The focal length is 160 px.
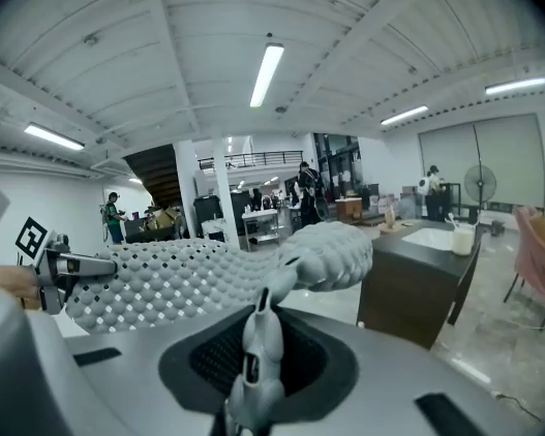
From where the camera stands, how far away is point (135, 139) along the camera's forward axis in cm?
253.2

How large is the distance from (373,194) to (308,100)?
12.980ft

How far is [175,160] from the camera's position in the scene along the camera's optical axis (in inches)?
136.16

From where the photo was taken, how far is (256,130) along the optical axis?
134.65 inches

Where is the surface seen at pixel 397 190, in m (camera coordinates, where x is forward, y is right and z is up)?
(4.539, 4.292, 0.996)

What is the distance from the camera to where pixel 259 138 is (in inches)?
264.55

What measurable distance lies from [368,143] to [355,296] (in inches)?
236.96

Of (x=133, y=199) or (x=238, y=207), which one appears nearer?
(x=238, y=207)

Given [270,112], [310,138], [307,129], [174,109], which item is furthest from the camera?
[310,138]

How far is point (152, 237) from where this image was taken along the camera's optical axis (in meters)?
2.398

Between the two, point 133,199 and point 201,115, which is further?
point 133,199

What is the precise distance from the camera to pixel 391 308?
56.6cm

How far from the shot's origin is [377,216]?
169.68 inches

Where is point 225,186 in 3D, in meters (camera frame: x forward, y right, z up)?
(3.120, -0.961, 0.664)

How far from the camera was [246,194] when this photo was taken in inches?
140.48

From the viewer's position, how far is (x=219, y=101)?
2328 mm

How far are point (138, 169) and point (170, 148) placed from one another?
114.1 cm

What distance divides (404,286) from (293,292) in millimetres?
1271

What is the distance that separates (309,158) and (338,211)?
12.856ft

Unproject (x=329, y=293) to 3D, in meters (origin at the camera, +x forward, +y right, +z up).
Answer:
(1.486, 0.610, -0.797)

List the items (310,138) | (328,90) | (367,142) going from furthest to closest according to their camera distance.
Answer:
(310,138), (367,142), (328,90)

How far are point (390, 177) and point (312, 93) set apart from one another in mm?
4322

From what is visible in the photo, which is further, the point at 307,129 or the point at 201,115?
the point at 307,129
